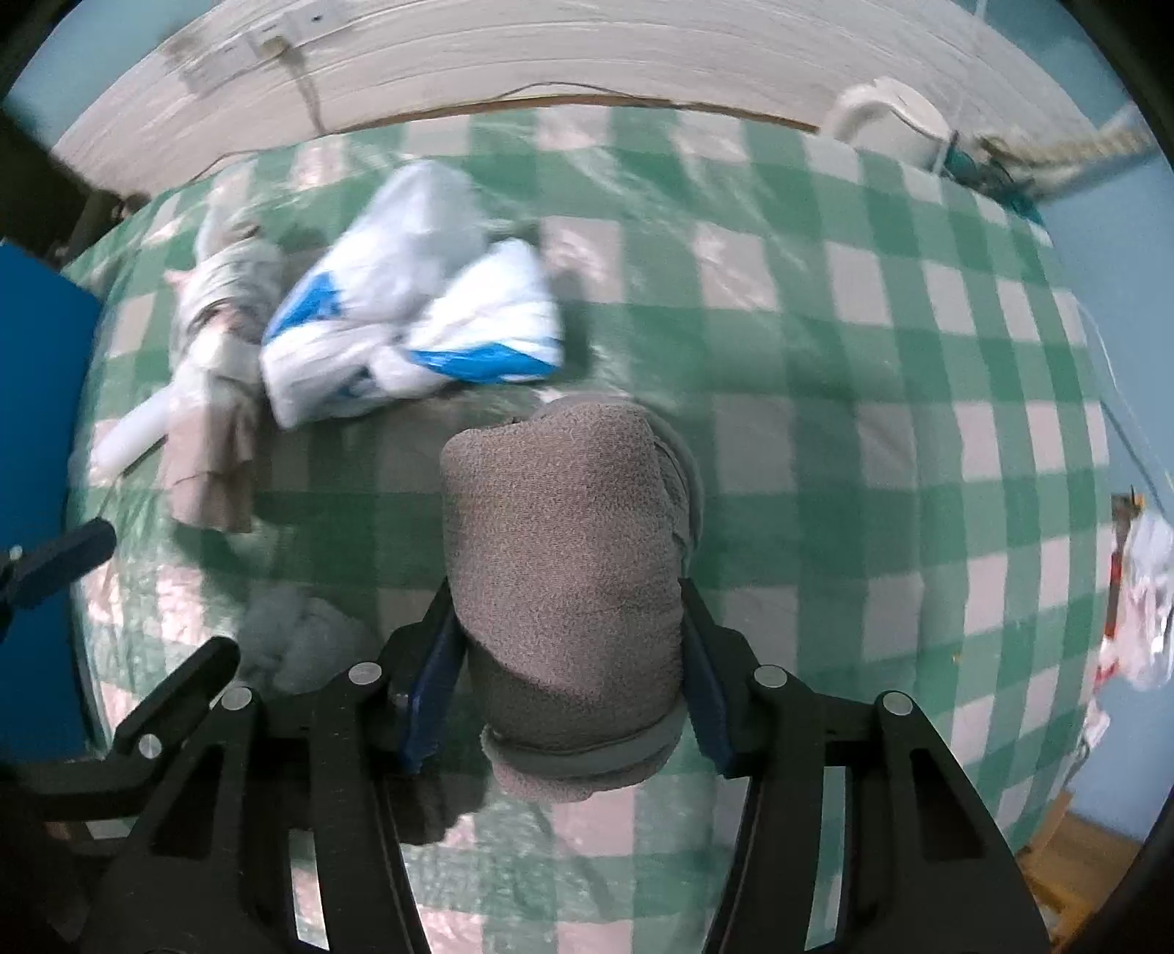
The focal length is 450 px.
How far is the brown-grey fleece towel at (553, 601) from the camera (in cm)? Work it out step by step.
Physical span ~ 4.9 cm
Edges: (455, 606), (679, 596)
Span in the image = sqrt((679 - 455)**2 + (606 - 596)**2) = 224 px
Depth = focal length * physical span / span in the image = 450 * 4.9 / 224 = 9.8 cm
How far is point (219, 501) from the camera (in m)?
0.114
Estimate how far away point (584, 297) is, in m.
0.155
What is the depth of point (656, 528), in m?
0.098
